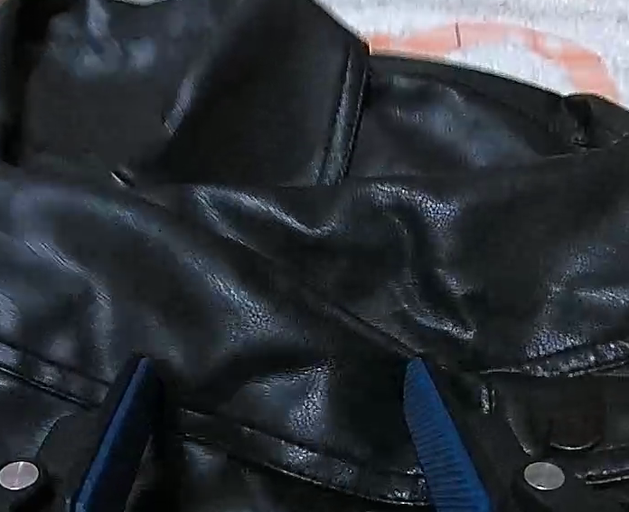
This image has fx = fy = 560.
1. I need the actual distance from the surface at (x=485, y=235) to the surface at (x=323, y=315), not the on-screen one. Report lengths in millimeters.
~41 mm
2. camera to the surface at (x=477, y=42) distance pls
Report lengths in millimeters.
Close to 229 mm.
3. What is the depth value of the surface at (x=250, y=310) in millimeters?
Estimated at 109 mm.
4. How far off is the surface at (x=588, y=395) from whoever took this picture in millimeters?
101 mm.
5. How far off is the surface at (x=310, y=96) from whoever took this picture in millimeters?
I'd estimate 171 mm.
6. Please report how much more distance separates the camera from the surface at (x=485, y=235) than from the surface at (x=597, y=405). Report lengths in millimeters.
It's 23 mm deeper.
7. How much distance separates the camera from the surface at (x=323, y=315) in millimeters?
About 112 mm from the camera.
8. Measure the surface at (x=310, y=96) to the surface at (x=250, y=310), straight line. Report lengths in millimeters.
~88 mm
